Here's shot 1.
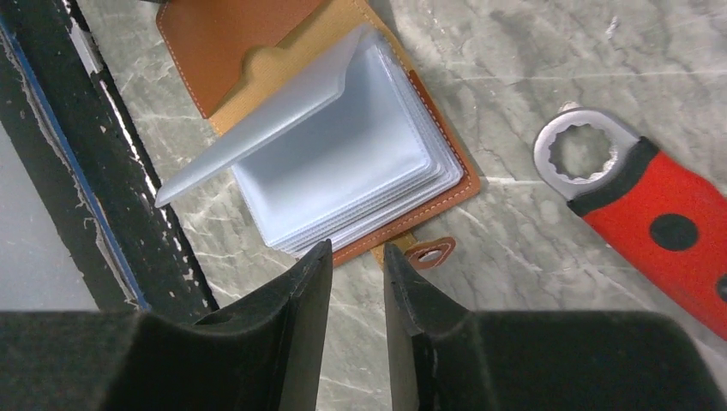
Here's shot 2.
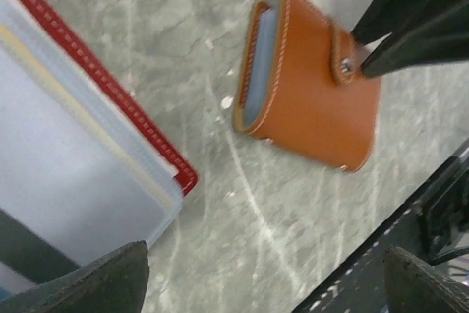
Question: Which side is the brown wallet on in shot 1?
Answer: Left

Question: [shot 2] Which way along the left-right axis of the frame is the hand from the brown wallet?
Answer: Left

